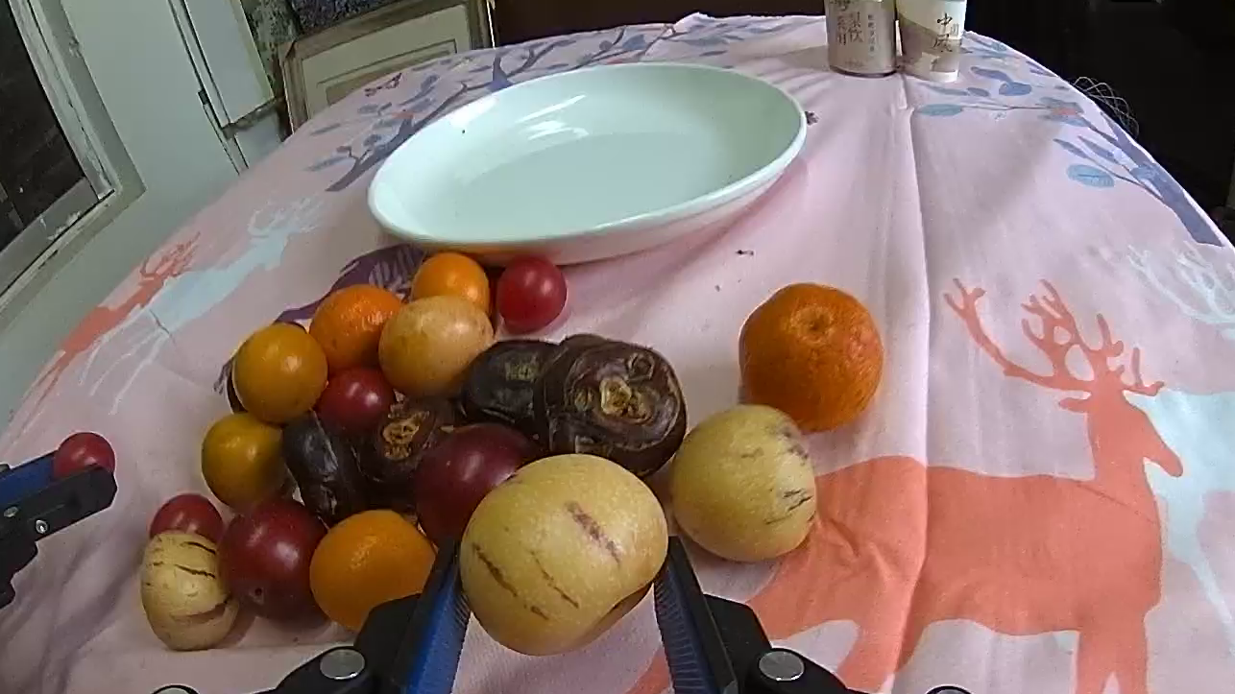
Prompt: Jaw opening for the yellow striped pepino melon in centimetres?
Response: approx. 3.8 cm

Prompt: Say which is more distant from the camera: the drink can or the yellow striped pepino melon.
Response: the drink can

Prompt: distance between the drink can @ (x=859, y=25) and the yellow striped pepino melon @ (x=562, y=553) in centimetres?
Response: approx. 51.5 cm

